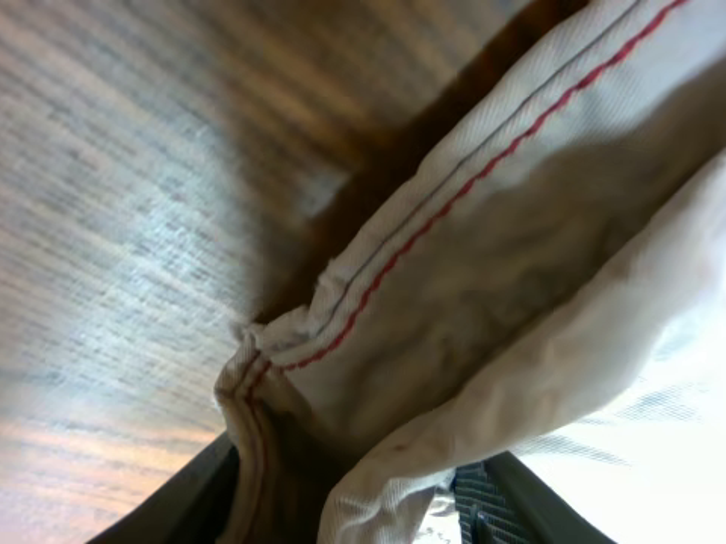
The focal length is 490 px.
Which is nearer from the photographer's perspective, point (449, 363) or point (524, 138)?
point (524, 138)

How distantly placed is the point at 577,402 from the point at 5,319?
0.104 metres

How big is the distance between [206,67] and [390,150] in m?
0.025

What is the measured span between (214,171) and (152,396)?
0.058 m

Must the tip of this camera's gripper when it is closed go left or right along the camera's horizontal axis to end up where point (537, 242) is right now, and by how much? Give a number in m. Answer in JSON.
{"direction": "right", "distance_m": 0.028}

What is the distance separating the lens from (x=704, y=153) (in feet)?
0.220

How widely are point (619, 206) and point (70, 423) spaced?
0.118 metres

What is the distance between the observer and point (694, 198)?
70 millimetres

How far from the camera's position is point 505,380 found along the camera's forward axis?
86 millimetres

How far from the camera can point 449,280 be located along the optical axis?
0.079 meters

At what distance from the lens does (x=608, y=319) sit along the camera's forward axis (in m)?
0.081

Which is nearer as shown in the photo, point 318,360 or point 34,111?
point 34,111

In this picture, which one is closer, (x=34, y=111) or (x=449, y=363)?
(x=34, y=111)

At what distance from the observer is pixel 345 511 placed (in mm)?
84

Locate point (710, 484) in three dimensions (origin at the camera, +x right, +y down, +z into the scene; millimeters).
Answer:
(94, 58, 132)

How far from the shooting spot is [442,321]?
0.084 meters

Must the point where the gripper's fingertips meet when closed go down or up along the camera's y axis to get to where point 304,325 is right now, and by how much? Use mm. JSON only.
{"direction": "up", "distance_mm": 25}

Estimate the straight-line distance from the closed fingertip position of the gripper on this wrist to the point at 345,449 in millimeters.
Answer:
3

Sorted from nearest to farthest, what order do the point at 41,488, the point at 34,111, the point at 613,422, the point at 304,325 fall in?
the point at 34,111
the point at 304,325
the point at 613,422
the point at 41,488

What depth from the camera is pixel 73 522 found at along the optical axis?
146mm

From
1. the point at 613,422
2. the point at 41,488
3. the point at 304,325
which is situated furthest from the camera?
the point at 41,488

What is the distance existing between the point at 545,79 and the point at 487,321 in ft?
0.135

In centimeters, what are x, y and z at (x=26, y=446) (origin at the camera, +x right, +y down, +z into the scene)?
(-8.1, 4.2, 11.6)

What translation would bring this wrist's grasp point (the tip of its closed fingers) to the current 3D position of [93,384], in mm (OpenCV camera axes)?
(-54, -11, 4)

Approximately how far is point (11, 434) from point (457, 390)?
0.338 feet

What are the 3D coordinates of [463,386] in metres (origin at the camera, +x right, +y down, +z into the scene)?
(0.019, 0.021, 0.091)

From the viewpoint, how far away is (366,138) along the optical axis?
0.064m
